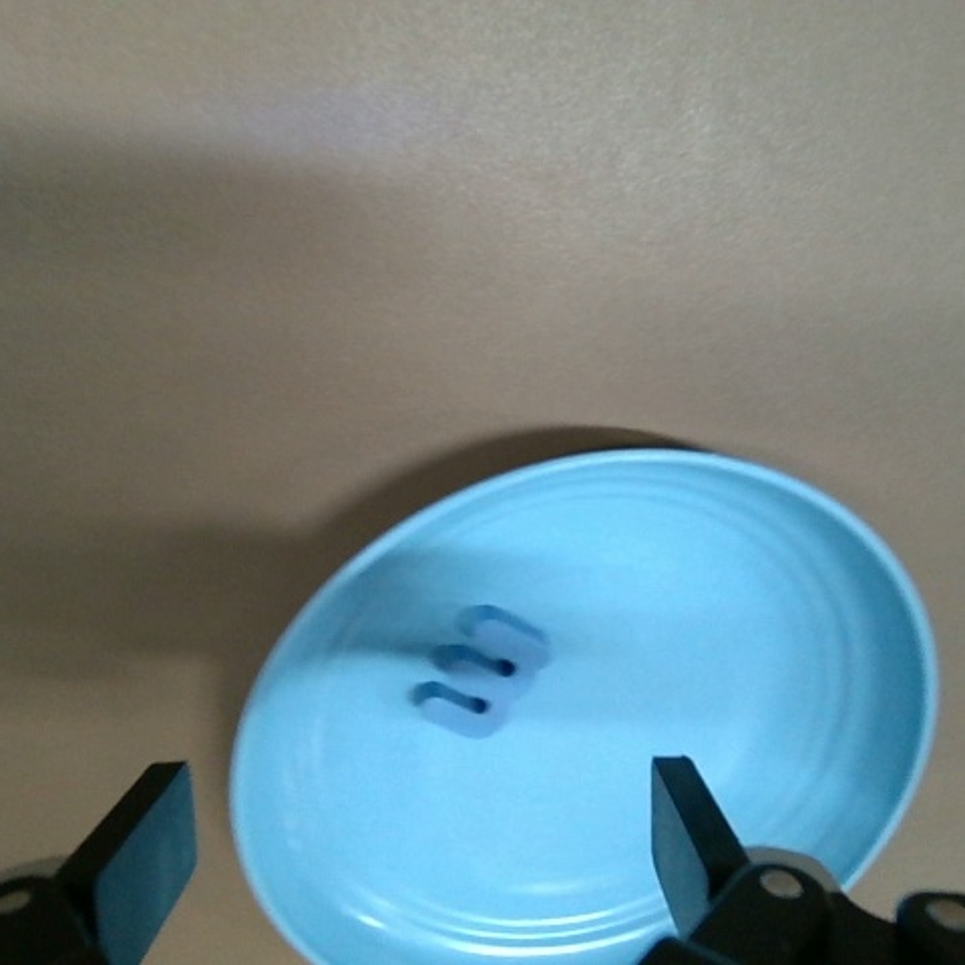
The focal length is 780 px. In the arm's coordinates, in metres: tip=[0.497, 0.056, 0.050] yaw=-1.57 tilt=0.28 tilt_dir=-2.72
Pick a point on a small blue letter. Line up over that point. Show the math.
Small blue letter: at (481, 670)
Spot straight below the gripper: (410, 637)
Error right in the picture ≈ 0.019 m
Error up in the picture ≈ -0.009 m
Picture right, in the arm's axes = (cos(yaw), sin(yaw)) = (cos(-1.57), sin(-1.57)) = (0.001, -1.000)
Picture up, in the arm's axes = (-sin(yaw), cos(yaw)) = (1.000, 0.001)
Move = error right × picture right + error up × picture up = 0.019 × (0.001, -1.000) + (-0.009) × (1.000, 0.001) = (-0.009, -0.019) m
Goal = tip + move = (0.497, 0.056) + (-0.009, -0.019) = (0.488, 0.037) m
Length of the move = √((-0.009)² + (-0.019)²) = 0.021 m
Lined up before moving (within 0.02 m)? 0.021 ≥ 0.02, so no
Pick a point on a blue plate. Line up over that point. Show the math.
Blue plate: at (710, 666)
Spot straight below the gripper: (410, 637)
Error right in the picture ≈ 0.089 m
Error up in the picture ≈ -0.019 m
Picture right, in the arm's axes = (cos(yaw), sin(yaw)) = (cos(-1.57), sin(-1.57)) = (0.001, -1.000)
Picture up, in the arm's axes = (-sin(yaw), cos(yaw)) = (1.000, 0.001)
Move = error right × picture right + error up × picture up = 0.089 × (0.001, -1.000) + (-0.019) × (1.000, 0.001) = (-0.019, -0.089) m
Goal = tip + move = (0.497, 0.056) + (-0.019, -0.089) = (0.478, -0.033) m
Length of the move = √((-0.019)² + (-0.089)²) = 0.091 m
Lined up before moving (within 0.02 m)? 0.091 ≥ 0.02, so no
